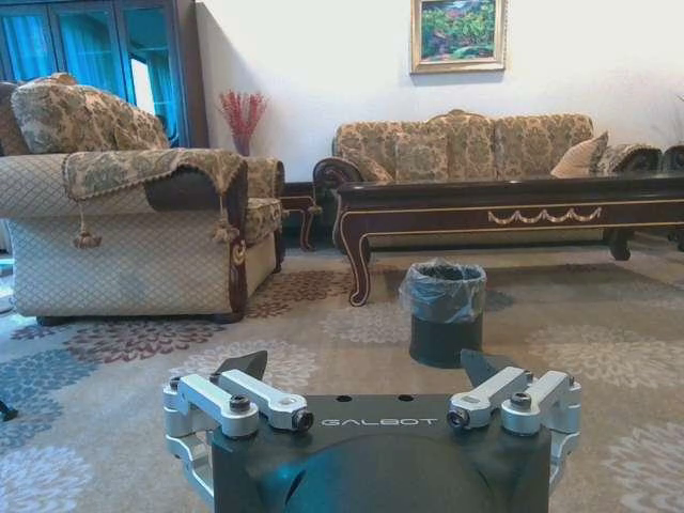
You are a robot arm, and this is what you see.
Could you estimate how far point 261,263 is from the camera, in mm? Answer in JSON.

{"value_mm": 2076}

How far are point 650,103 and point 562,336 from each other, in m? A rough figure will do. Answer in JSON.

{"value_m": 3.22}

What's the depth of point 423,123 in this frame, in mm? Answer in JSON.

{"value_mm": 3408}

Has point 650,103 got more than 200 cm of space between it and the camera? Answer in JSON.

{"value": true}

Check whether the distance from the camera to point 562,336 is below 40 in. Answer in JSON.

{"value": false}

